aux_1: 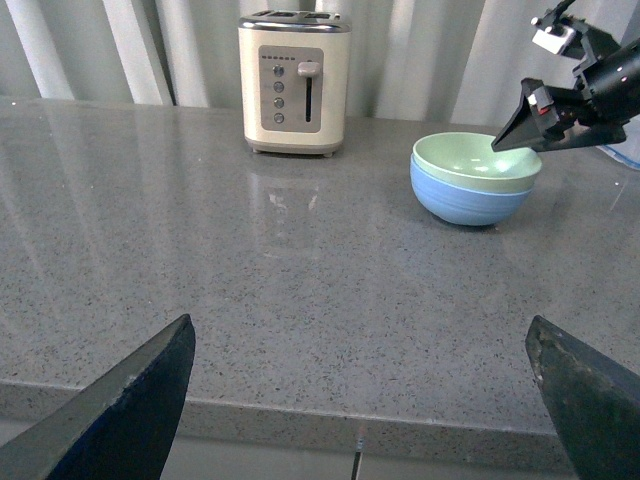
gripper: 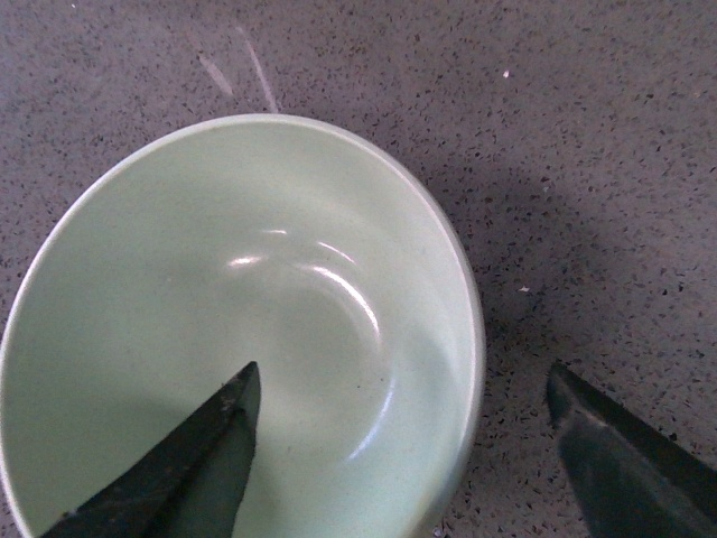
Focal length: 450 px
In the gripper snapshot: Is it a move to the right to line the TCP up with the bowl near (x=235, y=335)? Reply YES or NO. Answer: NO.
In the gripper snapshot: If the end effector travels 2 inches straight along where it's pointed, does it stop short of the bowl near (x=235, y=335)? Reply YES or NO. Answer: YES.
